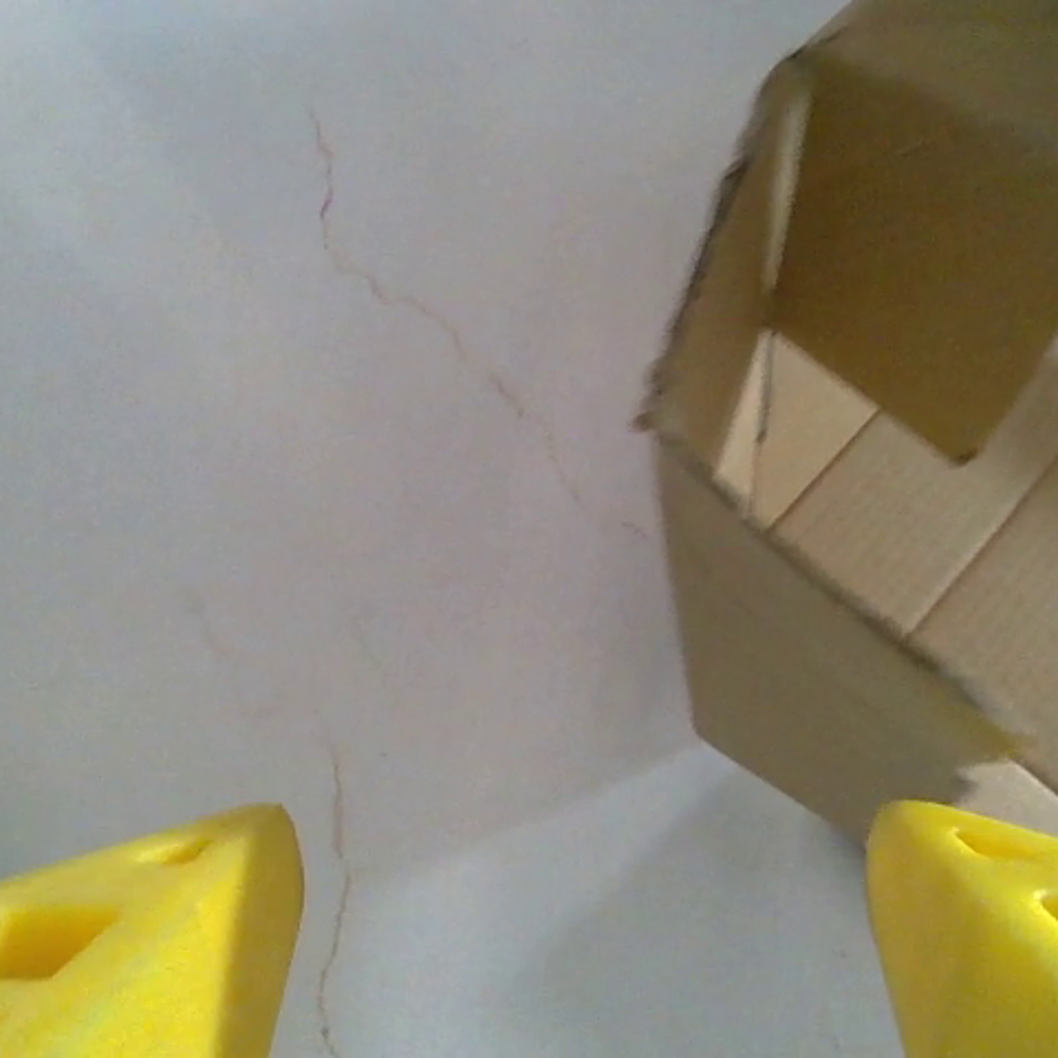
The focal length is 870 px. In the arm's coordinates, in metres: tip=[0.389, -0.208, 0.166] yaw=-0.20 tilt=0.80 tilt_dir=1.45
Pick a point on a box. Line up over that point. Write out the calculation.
Box: pixel (920, 552)
Where the gripper would land: (629, 845)
Error right in the image ≈ 0.087 m
Error up in the image ≈ 0.078 m
Image right, in the arm's axes = (cos(yaw), sin(yaw)) = (cos(-0.20), sin(-0.20)) = (0.980, -0.199)
Image up, in the arm's axes = (-sin(yaw), cos(yaw)) = (0.199, 0.980)
Move = error right · image right + error up · image up = 0.087 · (0.980, -0.199) + 0.078 · (0.199, 0.980) = (0.101, 0.059) m
Goal = tip + move = (0.389, -0.208) + (0.101, 0.059) = (0.490, -0.149) m
Distance to move = √(0.101² + 0.059²) = 0.117 m
Lined up before the move (within 0.02 m)? 0.117 ≥ 0.02, so no
